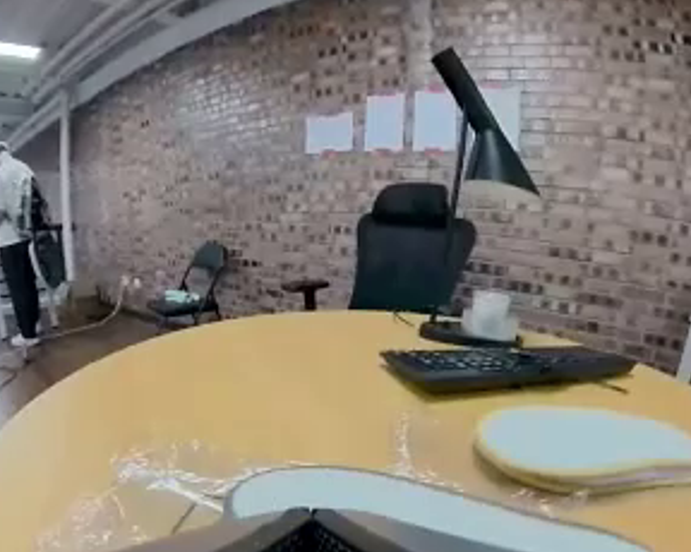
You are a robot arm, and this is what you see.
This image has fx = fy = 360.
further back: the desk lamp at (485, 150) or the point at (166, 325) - the point at (166, 325)
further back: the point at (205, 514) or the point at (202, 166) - the point at (202, 166)
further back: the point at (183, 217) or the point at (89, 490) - the point at (183, 217)
